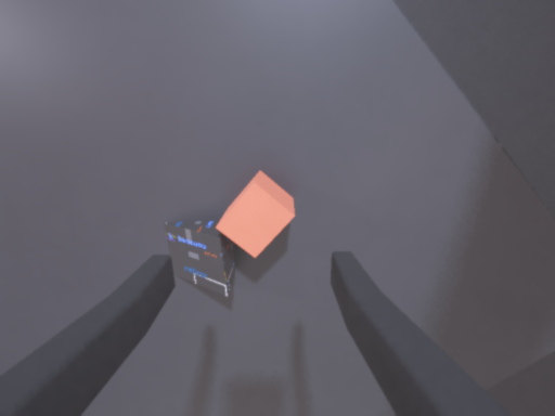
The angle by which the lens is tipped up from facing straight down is 18°.
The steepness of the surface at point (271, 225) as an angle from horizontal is 0°.
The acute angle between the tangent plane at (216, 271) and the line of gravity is 58°.
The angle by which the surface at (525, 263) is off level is 0°.
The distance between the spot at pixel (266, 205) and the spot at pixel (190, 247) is 0.08 m.
